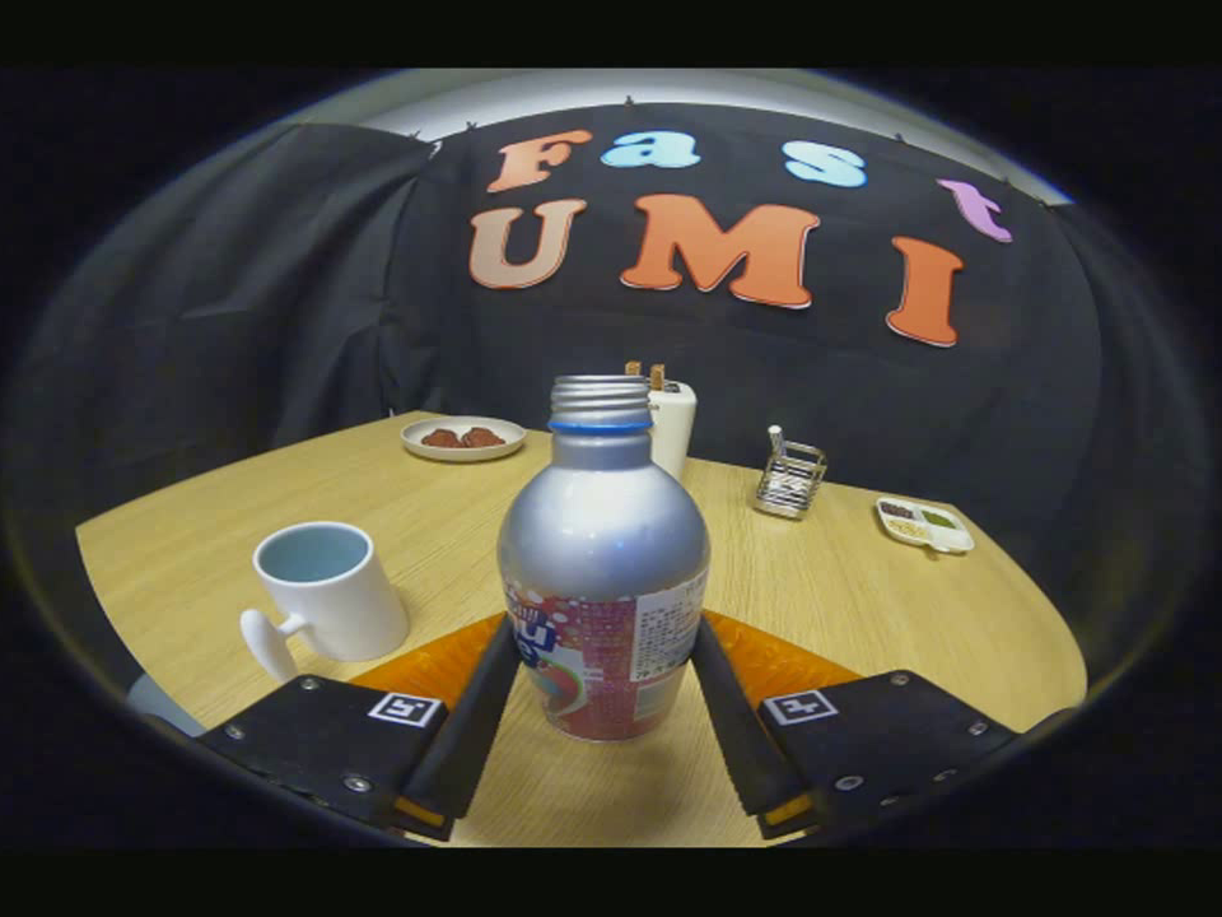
Prompt: Would the uncapped silver bottle go between two walls 3 centimetres apart? Answer yes or no.
Response: no

Prompt: When you look at this picture and think about how far things are from the camera, which would you say is nearer, the uncapped silver bottle or the table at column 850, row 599?
Response: the uncapped silver bottle

Prompt: What's the straight distance from the table over to the uncapped silver bottle at column 602, row 561? No need to be exact. Don't use digits.
Response: thirty-six centimetres

